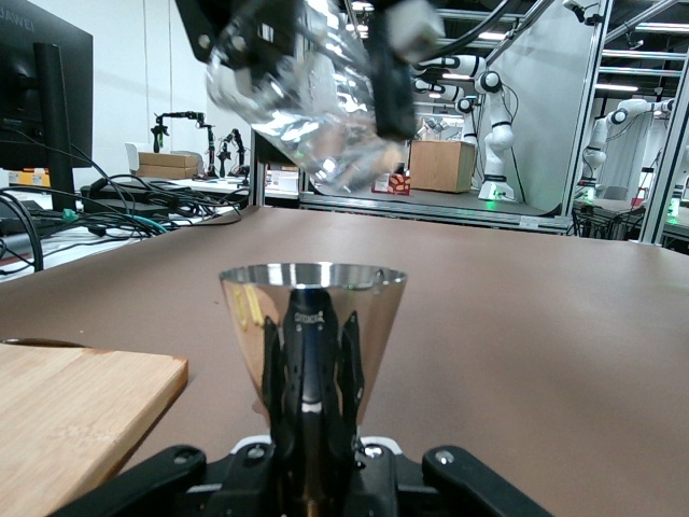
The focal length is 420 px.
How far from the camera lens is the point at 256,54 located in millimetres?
244

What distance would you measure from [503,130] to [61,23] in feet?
6.679

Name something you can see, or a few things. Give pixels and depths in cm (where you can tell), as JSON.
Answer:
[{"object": "beaker", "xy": [311, 109]}, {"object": "shiny metal cone cup", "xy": [311, 312], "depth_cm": 10.9}]

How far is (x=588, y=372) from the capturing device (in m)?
0.373

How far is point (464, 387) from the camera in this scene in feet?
1.081

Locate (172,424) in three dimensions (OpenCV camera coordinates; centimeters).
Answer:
(-10.8, 9.9, 25.5)

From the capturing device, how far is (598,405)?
31.9cm

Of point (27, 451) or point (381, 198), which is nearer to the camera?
point (27, 451)

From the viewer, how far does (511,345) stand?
419 millimetres

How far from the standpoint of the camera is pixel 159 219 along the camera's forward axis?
90.3 cm

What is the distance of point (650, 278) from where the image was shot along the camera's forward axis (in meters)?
0.763

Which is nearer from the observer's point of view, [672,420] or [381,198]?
[672,420]

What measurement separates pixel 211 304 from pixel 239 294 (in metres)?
0.370

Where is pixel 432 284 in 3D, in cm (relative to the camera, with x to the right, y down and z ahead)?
(12.2, 3.2, 60.7)

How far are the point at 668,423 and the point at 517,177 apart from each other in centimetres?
233.3

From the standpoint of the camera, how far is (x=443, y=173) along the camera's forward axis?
2.678 m

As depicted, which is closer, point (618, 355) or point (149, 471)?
point (149, 471)

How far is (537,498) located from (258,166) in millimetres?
1185
